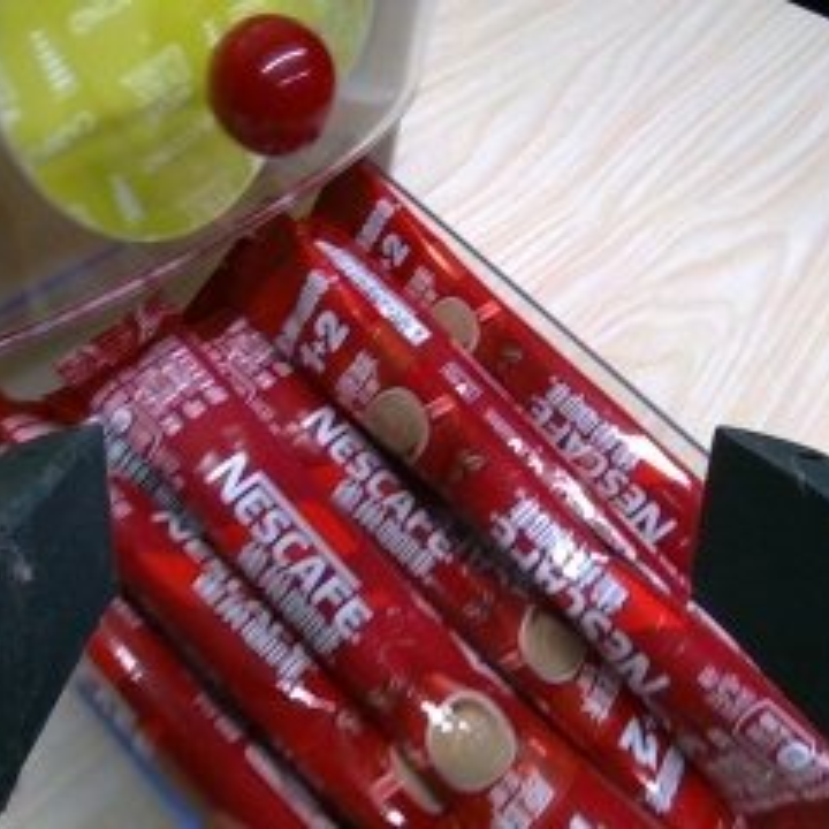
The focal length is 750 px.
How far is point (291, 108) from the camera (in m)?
0.096
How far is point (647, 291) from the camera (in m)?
0.287
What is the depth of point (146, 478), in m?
0.144
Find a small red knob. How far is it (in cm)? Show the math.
Position in the image: (274, 77)
Edge pixels: (212, 84), (333, 84)
Span in the image = 333 - 212 = 121 px
Physical span ≈ 1.6 cm
Depth = focal length · physical span / span in the image = 750 · 1.6 / 121 = 9.9 cm
